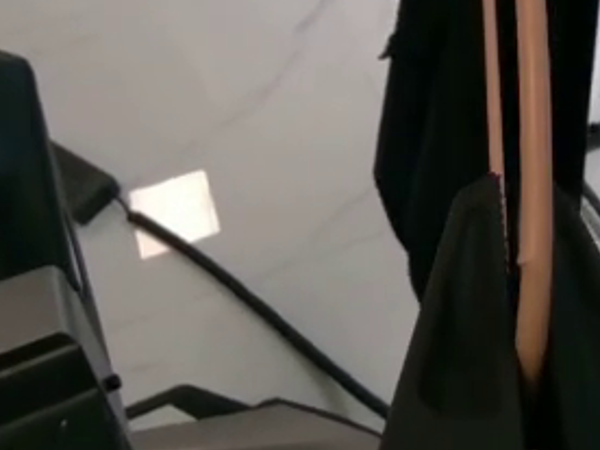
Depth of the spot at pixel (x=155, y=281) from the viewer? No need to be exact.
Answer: 127 centimeters
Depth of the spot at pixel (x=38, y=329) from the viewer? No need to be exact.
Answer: 48 centimeters
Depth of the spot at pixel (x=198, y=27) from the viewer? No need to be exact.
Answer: 155 centimeters
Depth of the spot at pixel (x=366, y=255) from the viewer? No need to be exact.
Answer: 120 centimeters
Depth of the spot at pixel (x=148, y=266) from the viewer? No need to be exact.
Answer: 129 centimeters
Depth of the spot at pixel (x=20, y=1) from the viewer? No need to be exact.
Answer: 171 centimeters
